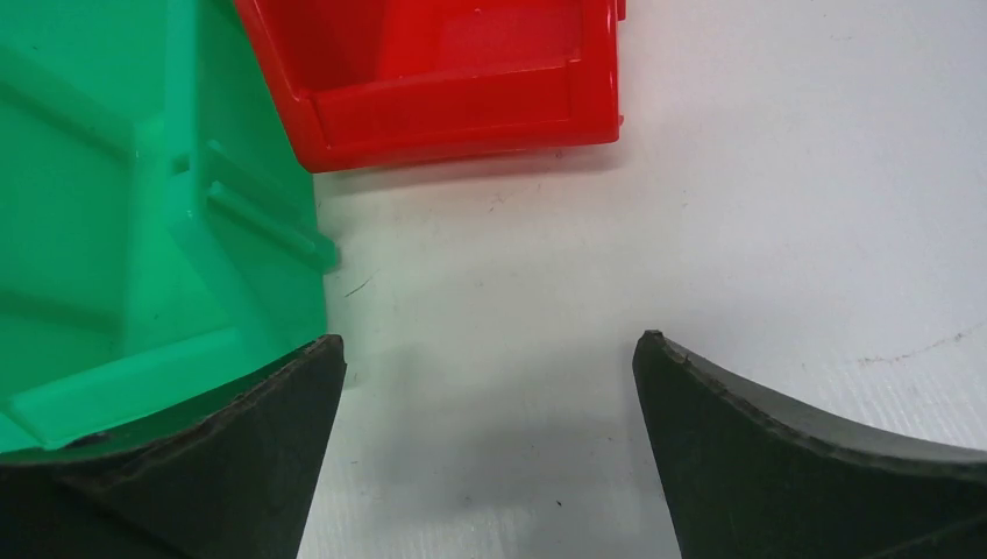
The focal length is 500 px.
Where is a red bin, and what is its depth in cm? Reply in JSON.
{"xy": [412, 80], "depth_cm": 16.9}
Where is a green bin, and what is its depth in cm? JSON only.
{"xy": [104, 160], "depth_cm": 23.8}
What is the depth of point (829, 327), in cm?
15.7
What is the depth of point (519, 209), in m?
0.198
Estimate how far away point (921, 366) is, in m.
0.148
